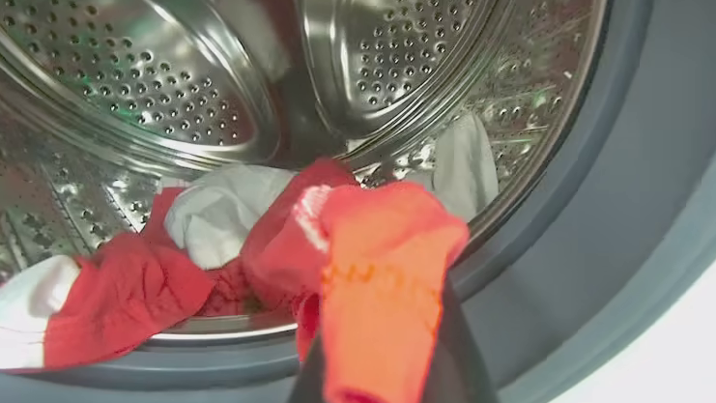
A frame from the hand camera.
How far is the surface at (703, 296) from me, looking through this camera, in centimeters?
roughly 15.2 centimeters
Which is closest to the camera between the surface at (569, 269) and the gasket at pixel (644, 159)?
the gasket at pixel (644, 159)
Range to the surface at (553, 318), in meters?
roughly 0.154 meters
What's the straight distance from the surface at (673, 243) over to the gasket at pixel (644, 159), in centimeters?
roughly 2.6 centimeters
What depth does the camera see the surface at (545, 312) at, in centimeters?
roughly 15.6 centimeters
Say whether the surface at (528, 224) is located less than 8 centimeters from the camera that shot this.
no
